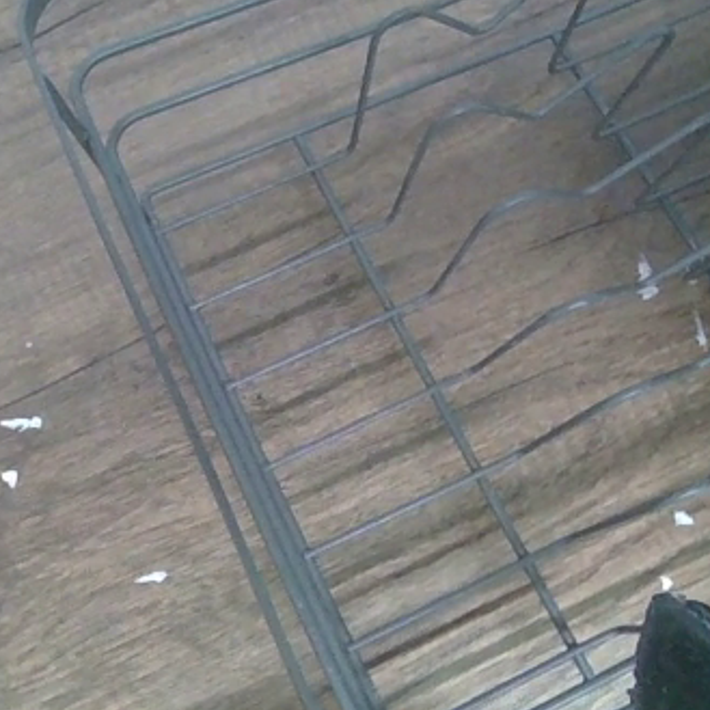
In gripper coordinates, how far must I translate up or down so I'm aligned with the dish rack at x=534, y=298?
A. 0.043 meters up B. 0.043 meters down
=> B. 0.043 meters down
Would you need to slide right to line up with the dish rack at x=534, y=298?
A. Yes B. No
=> A. Yes
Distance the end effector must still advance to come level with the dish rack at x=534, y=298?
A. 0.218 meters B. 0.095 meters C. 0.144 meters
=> A. 0.218 meters
